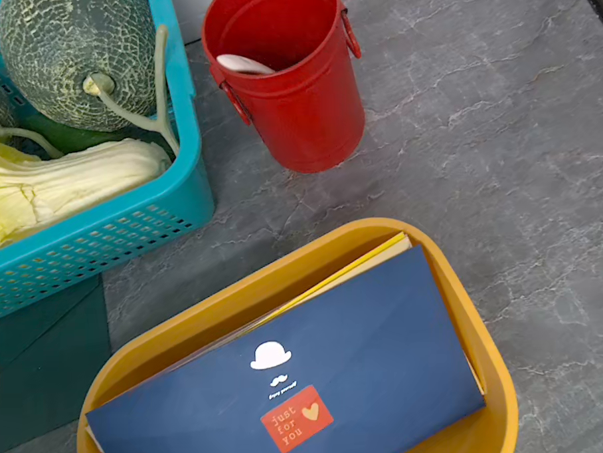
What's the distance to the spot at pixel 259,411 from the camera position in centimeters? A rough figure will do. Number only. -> 28
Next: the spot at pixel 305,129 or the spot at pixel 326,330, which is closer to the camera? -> spot at pixel 326,330
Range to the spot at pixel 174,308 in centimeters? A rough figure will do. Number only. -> 38
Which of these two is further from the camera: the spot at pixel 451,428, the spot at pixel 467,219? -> spot at pixel 467,219
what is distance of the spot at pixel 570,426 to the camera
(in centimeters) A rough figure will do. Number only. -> 26
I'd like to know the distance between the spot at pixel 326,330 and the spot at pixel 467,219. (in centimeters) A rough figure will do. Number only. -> 15
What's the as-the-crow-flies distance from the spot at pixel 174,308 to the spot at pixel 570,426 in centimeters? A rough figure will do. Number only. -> 30
